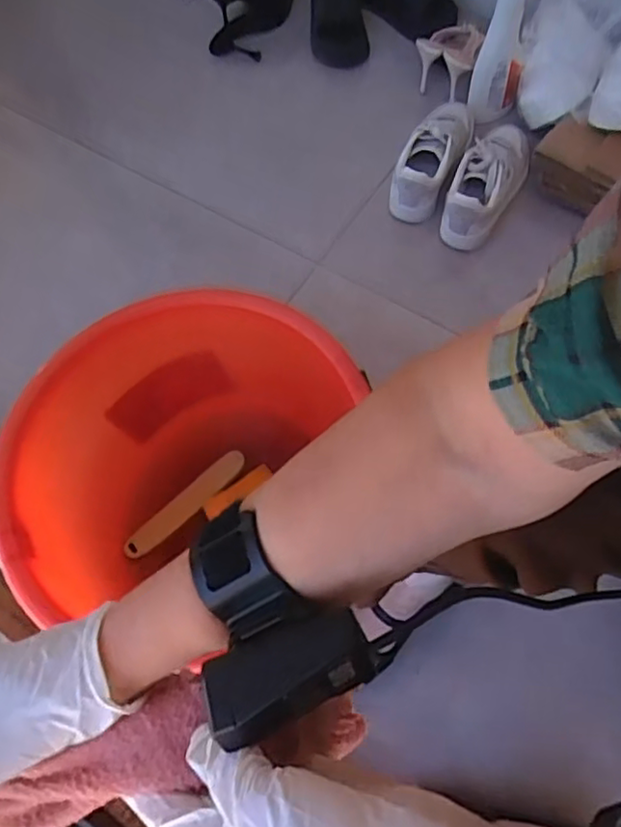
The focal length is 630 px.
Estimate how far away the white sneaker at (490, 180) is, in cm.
96.8
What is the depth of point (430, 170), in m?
0.960
